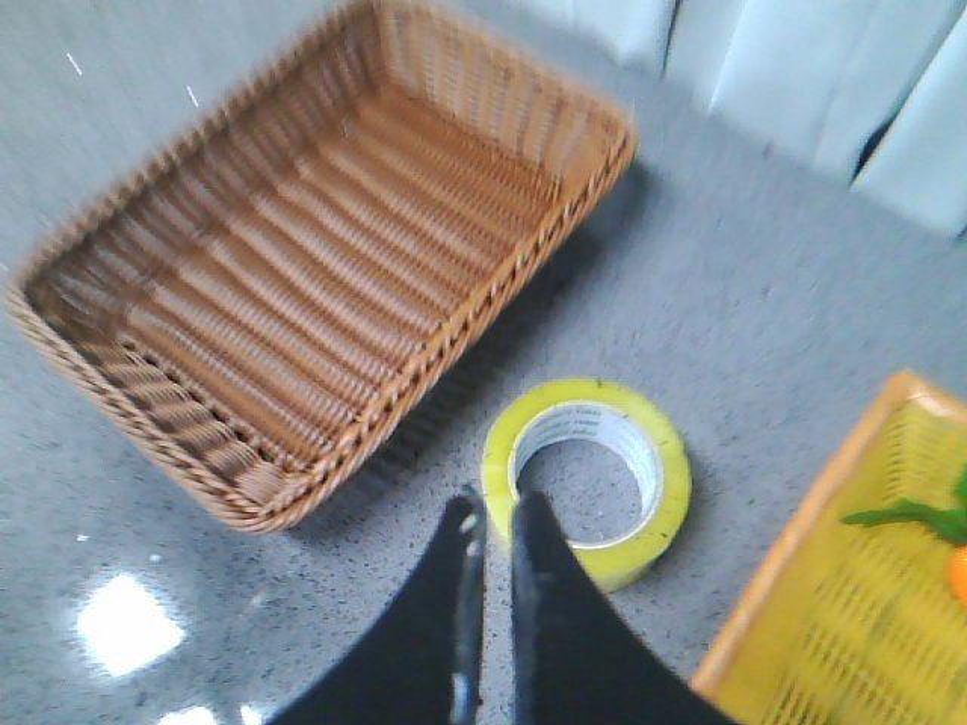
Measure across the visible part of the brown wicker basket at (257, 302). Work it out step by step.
Actual span ≈ 33.1 cm
Edges: (129, 431), (497, 44)
Span in pixels = sqrt((497 - 129)^2 + (431 - 44)^2) = 534 px
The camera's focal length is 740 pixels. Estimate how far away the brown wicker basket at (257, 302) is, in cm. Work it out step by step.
Distance from the camera = focal length * actual span / span in pixels = 740 * 33.1 / 534 = 45.9 cm
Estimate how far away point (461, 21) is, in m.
0.507
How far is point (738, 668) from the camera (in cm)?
33.7
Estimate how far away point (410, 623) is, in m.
0.078
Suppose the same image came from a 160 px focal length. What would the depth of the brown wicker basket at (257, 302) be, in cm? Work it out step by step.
Distance from the camera = focal length * actual span / span in pixels = 160 * 33.1 / 534 = 9.9 cm
